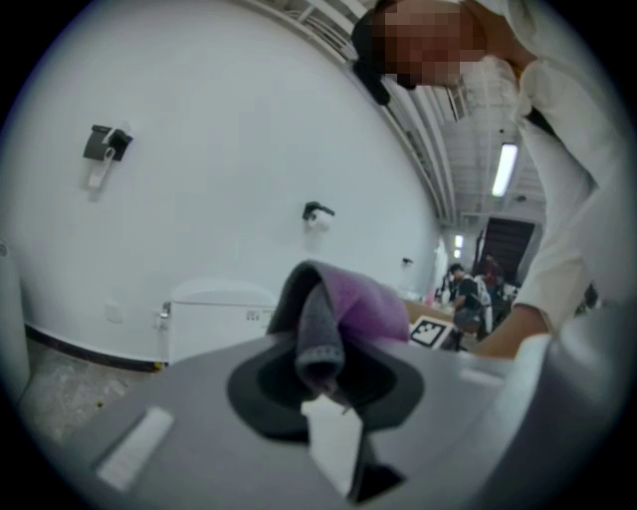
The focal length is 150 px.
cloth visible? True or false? True.
